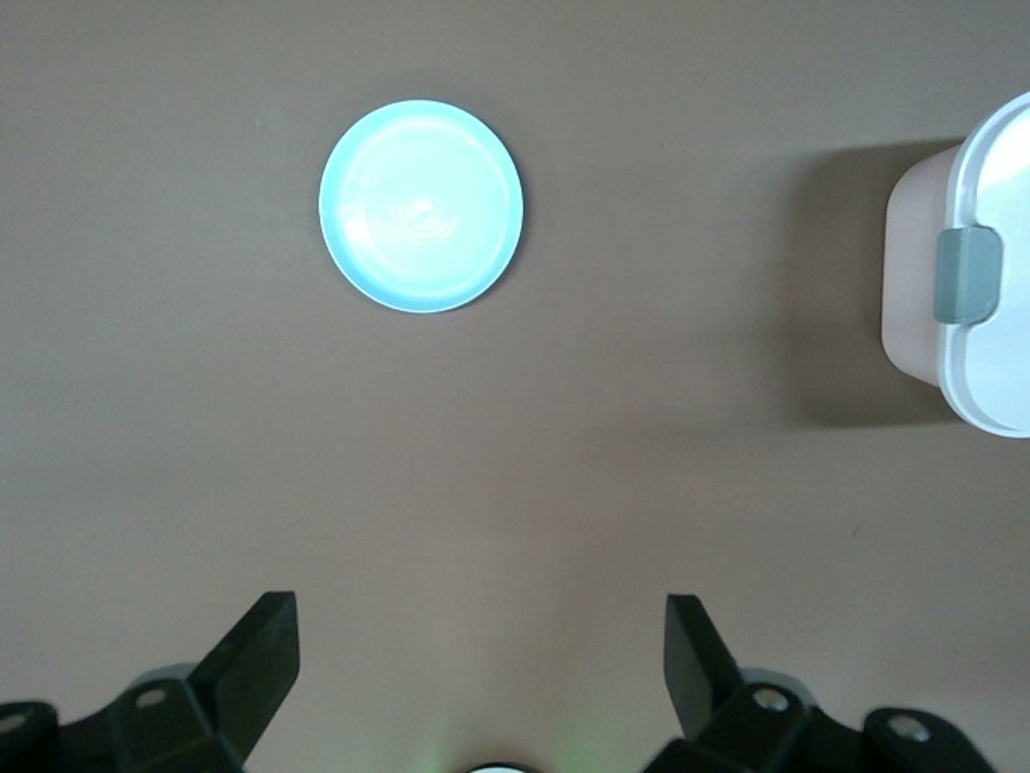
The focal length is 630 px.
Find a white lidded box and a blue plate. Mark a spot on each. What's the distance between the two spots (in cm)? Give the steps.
White lidded box: pixel (984, 272), depth ≈ 41.9 cm
Blue plate: pixel (422, 208), depth ≈ 57.5 cm
Difference across the image ≈ 41.4 cm
Depth difference = 57.5 - 41.9 = 15.6 cm
Distance = sqrt(difference across the image^2 + depth difference^2) = sqrt(41.4^2 + 15.6^2) = 44.2 cm
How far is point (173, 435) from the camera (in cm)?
63.3
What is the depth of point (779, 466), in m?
0.614
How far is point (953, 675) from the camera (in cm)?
65.0
